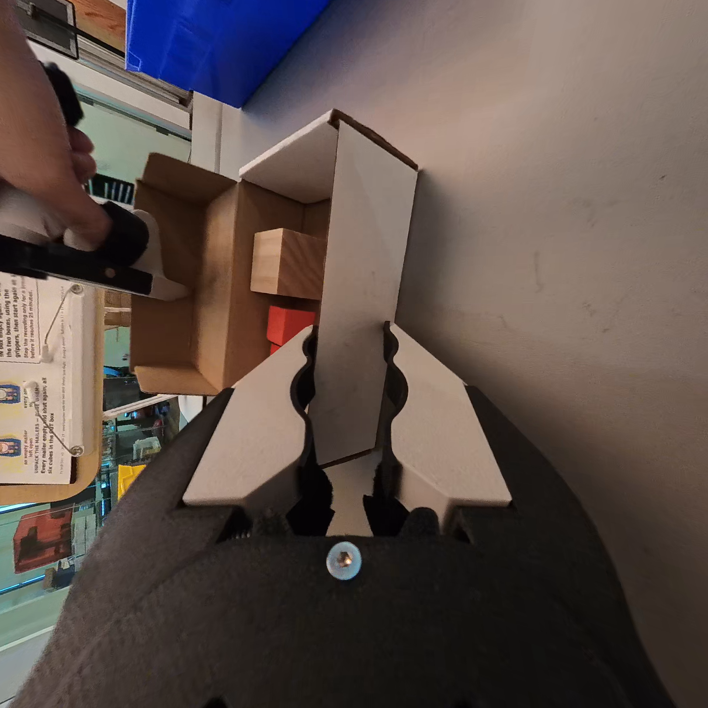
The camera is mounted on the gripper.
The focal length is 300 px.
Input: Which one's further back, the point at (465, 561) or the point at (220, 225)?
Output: The point at (220, 225)
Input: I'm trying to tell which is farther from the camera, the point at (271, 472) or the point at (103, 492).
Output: The point at (103, 492)
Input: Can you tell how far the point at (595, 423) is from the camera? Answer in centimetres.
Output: 9.6 centimeters
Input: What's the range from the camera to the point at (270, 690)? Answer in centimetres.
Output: 3.8 centimeters
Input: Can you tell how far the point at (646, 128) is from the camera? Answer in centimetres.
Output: 8.7 centimeters
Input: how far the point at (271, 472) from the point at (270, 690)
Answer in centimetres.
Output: 3.5 centimeters
